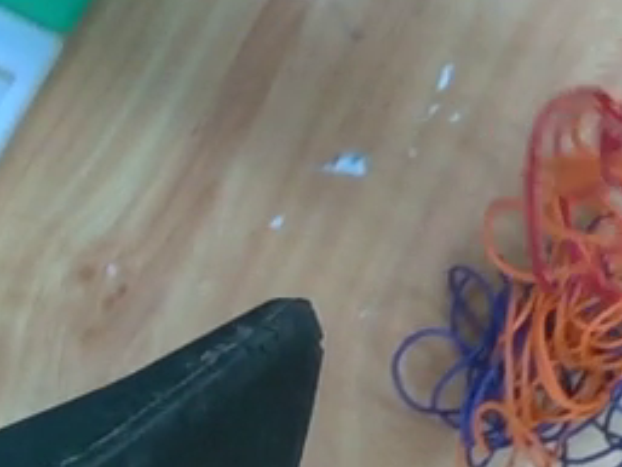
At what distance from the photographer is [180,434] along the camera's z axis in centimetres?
11.2

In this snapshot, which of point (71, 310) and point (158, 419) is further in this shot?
point (71, 310)

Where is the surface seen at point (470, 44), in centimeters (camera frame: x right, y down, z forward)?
(5.2, -6.2, 34.2)

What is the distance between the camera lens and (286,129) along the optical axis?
0.35 meters

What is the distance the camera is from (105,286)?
0.35 meters

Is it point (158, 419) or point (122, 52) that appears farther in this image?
point (122, 52)

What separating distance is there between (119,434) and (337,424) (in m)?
0.25

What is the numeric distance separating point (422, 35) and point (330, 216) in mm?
66

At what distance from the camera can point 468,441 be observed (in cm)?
34.3

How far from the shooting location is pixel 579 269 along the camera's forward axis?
31.4cm

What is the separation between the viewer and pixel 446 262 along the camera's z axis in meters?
0.34

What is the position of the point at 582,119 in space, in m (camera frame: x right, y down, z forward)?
(0.089, -0.038, 0.340)

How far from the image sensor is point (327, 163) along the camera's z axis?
13.62 inches

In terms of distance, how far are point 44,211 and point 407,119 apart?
0.11 metres

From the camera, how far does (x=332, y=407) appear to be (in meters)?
0.35

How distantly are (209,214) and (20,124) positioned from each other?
6.1 centimetres

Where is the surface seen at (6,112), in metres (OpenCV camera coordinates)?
(-0.079, -0.033, 0.317)

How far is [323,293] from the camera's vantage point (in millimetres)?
348

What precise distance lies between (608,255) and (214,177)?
0.13 m
